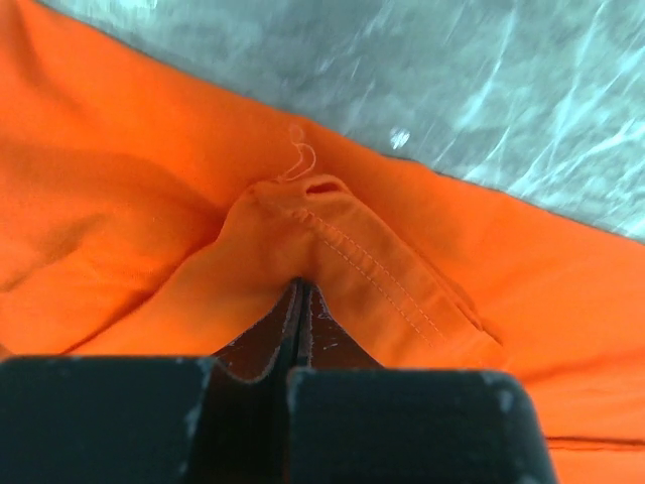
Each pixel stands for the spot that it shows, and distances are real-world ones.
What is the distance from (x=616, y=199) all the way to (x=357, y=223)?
4.81 inches

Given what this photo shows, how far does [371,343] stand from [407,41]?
0.380ft

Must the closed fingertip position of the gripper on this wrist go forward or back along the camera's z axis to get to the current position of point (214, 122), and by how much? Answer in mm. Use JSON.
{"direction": "back", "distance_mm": 30}

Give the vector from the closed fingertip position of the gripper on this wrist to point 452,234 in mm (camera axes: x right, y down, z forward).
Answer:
(59, -22, 11)

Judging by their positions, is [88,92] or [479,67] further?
[479,67]

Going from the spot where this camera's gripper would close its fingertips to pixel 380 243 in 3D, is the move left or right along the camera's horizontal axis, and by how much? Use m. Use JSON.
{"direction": "right", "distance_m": 0.028}

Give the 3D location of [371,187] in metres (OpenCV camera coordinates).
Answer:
(0.018, -0.021, 0.142)

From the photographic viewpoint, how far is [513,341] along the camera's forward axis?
0.20 meters

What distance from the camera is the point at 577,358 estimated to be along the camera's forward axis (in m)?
0.22

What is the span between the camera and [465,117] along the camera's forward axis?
138 mm

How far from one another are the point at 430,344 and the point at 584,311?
0.09m

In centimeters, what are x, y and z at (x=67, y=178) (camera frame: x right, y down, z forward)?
(-7.7, -2.0, 11.9)

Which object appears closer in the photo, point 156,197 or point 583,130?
point 156,197

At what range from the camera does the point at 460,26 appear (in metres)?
0.12

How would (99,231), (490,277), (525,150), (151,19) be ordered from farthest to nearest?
(490,277)
(525,150)
(99,231)
(151,19)

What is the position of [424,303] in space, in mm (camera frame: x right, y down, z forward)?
(44, 25, 168)

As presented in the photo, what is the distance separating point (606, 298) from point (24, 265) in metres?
0.25

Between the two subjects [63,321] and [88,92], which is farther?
[63,321]

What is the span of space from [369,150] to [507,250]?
3.21 inches

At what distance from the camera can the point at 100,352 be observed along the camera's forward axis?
14.8cm

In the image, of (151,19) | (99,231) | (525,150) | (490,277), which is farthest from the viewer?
(490,277)

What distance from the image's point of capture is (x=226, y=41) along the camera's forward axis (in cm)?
11.1

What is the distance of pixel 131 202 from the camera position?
126 mm

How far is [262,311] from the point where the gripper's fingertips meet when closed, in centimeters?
1.9

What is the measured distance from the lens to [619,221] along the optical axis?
18.0 cm

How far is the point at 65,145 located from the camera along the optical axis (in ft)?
0.38

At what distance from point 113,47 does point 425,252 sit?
5.02 inches
